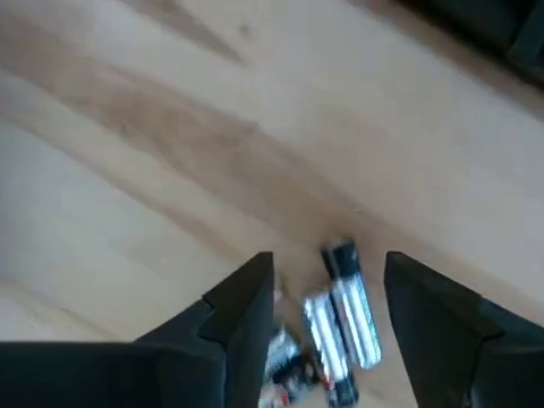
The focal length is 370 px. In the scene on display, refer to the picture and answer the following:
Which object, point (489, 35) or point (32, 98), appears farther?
point (32, 98)

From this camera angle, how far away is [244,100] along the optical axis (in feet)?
0.476

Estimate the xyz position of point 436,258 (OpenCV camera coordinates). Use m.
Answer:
(0.067, 0.022, 0.145)

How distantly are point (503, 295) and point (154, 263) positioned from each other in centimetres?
14.5

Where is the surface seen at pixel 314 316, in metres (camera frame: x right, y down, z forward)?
(0.017, 0.045, 0.145)

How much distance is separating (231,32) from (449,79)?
0.085 meters

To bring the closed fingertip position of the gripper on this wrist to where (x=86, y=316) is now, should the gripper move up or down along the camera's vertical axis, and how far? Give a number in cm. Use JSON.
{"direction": "down", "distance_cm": 3.0}

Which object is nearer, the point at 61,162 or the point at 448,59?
the point at 448,59

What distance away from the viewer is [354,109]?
141mm

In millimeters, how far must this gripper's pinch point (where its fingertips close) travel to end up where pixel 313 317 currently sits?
45

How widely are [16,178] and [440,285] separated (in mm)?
167

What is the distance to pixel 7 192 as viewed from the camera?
0.526ft

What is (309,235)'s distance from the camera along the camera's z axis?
0.149 metres

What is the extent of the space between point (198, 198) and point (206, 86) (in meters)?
0.045

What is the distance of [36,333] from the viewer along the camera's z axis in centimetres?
16.8

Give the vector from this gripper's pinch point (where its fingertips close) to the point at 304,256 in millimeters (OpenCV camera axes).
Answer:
(-3, 2, 42)

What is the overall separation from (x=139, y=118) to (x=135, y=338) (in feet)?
0.309

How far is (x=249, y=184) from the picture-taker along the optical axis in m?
0.149

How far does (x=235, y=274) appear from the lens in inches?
3.54

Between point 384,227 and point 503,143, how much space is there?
0.182 ft

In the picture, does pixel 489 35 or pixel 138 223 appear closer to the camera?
pixel 489 35

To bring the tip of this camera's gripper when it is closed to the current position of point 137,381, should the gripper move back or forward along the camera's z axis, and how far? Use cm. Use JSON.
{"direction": "back", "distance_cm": 7.0}

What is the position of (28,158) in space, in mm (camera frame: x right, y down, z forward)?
(-101, -19, 157)

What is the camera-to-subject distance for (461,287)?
7.8 centimetres

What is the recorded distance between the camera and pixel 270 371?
0.149 meters
